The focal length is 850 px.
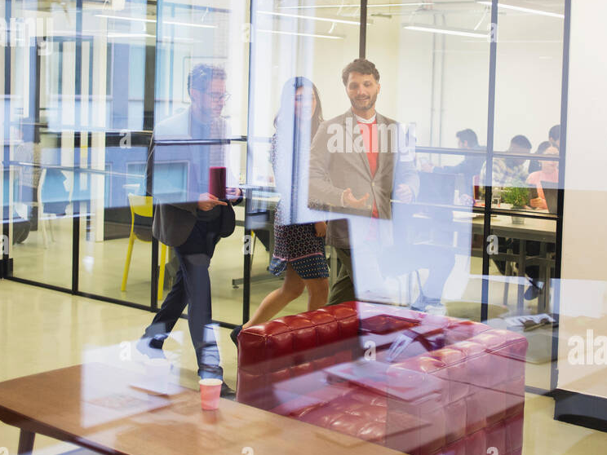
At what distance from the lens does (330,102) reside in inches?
202

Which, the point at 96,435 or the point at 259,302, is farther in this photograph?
the point at 259,302

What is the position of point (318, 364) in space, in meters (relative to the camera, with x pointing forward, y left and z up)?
(3.57, -0.07, -0.57)

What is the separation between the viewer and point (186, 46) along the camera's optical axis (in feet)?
18.4

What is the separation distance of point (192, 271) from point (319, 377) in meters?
1.50

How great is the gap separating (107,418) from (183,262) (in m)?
2.14

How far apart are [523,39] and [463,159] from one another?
76cm

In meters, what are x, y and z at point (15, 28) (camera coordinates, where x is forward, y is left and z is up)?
(5.26, 1.74, 1.21)

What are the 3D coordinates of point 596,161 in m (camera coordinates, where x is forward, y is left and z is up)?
(4.35, -1.53, 0.34)

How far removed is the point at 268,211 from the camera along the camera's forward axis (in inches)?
214

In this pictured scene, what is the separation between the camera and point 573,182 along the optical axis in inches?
176

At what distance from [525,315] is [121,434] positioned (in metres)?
2.77

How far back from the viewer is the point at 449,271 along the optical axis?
4.98 meters

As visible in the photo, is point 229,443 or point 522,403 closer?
point 229,443

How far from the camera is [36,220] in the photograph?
5.75m

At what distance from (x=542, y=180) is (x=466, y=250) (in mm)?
615

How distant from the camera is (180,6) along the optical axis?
18.2ft

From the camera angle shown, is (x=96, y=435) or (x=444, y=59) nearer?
(x=96, y=435)

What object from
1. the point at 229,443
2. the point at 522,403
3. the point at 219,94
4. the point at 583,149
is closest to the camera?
the point at 229,443

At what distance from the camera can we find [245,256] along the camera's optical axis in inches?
215

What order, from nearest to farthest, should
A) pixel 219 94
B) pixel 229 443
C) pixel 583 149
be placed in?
pixel 229 443
pixel 583 149
pixel 219 94

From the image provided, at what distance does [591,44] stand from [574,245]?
107cm

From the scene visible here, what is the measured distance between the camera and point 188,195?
5.25m
